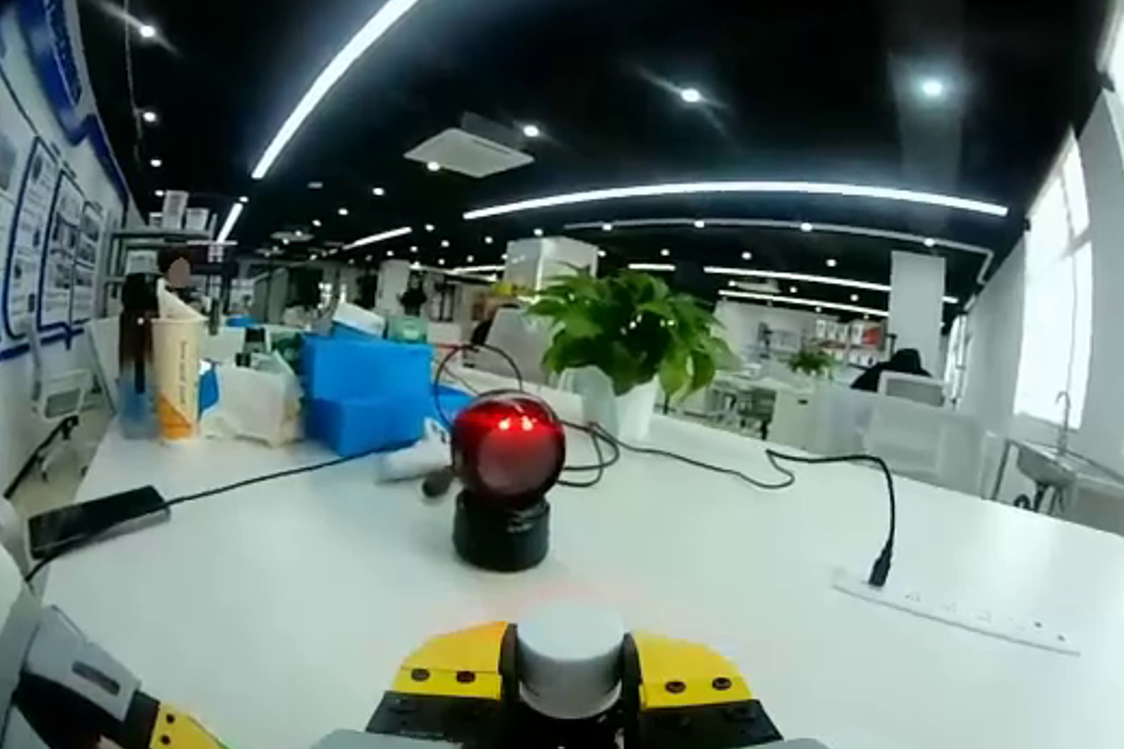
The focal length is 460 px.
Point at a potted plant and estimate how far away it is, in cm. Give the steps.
Pixel: (635, 336)
Opposite edges: (572, 273), (673, 394)
Size in pixels = √((673 − 572)² + (394 − 273)²) = 158 px
Actual size ≈ 27.5 cm
Depth = focal length × actual size ÷ size in pixels = 460 × 27.5 ÷ 158 = 80.1 cm
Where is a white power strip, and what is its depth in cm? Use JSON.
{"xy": [895, 596], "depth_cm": 33.3}
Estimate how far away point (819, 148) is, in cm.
283.2
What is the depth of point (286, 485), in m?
0.422
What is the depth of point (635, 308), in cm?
73.6
